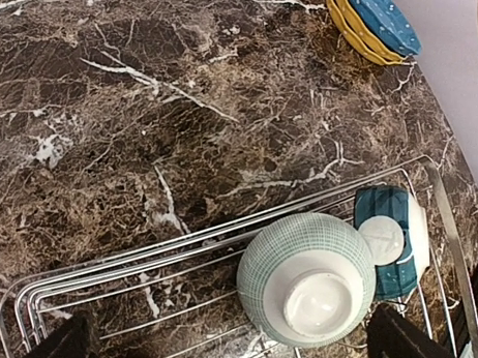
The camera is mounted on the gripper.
With respect to the dish rack located at (162, 303), the fingertips show up on the right side of the frame.
the location of the dish rack located at (162, 303) relative to the gridded bowl located at (307, 269), in camera left/right, up/down, forward/back: 10.5cm left, 4.8cm down and 4.7cm forward
